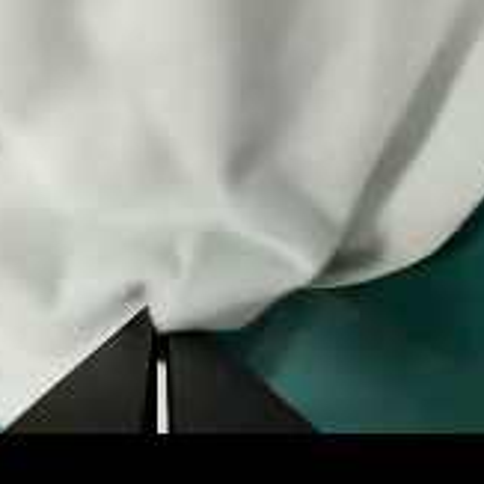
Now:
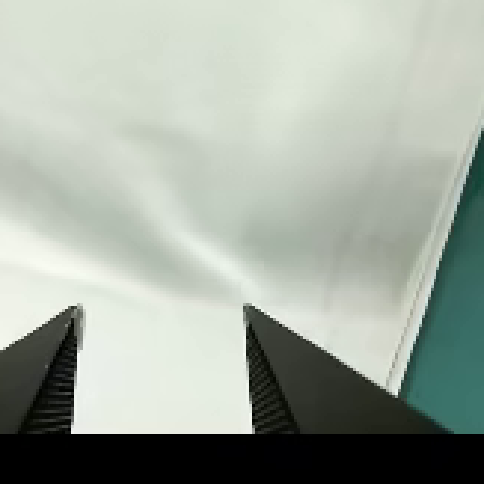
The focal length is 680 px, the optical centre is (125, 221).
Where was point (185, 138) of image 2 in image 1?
out of view
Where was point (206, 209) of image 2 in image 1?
out of view
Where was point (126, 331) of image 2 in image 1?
out of view
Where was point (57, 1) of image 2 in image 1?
out of view
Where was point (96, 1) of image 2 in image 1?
out of view
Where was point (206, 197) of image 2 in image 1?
out of view
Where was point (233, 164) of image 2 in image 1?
out of view
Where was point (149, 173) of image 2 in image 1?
out of view
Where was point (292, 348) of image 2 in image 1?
on the gripper
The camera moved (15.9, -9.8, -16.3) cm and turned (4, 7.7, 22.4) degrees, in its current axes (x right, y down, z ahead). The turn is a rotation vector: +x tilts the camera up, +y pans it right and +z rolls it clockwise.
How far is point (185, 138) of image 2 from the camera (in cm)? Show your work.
In image 1: out of view, so can't triangulate
Depth ≈ 21.7 cm
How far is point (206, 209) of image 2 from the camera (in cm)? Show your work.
In image 1: out of view, so can't triangulate
Depth ≈ 22.6 cm
